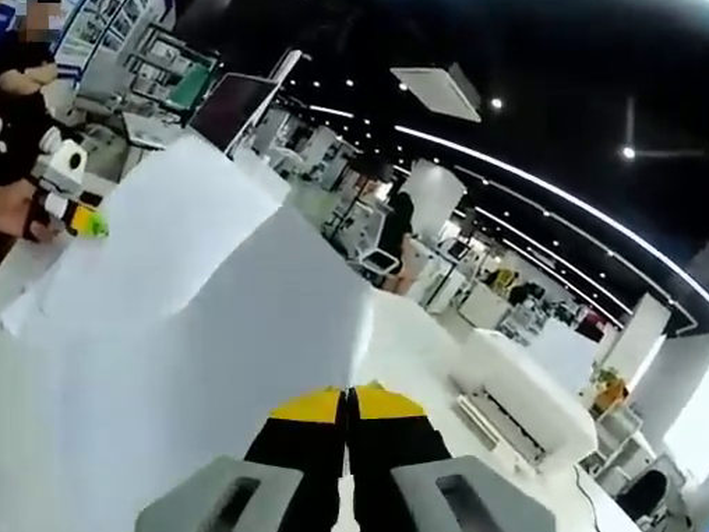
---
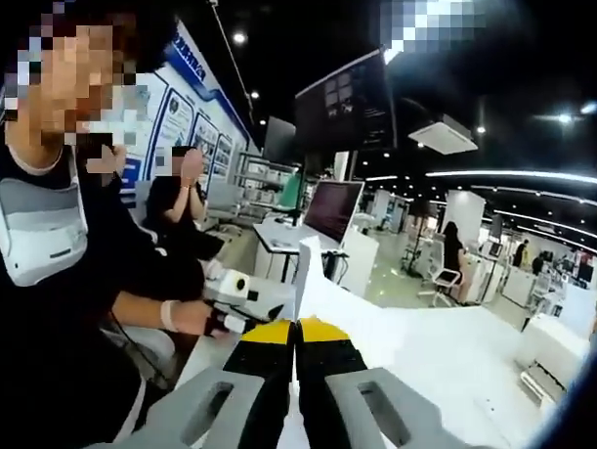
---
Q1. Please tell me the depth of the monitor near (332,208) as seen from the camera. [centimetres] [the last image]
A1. 80 cm.

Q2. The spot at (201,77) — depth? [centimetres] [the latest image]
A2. It's 188 cm away.

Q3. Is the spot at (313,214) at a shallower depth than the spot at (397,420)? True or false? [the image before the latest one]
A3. false

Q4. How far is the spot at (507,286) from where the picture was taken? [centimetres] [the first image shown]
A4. 516 cm.

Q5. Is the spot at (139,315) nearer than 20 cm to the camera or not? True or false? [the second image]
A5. false

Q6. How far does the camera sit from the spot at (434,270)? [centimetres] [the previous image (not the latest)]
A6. The camera is 368 cm from the spot at (434,270).

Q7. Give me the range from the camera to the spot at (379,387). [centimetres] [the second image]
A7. Somewhere near 5 cm.

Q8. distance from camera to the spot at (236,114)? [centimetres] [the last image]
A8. It's 377 cm away.

